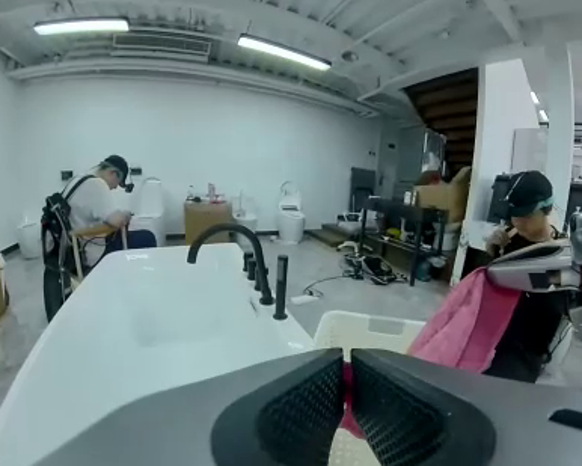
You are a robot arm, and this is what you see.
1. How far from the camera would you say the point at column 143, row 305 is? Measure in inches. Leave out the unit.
41
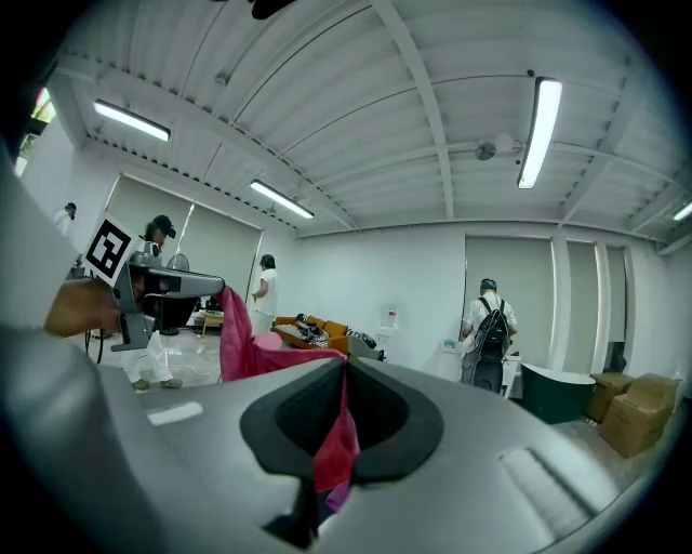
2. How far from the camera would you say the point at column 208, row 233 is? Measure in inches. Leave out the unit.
116
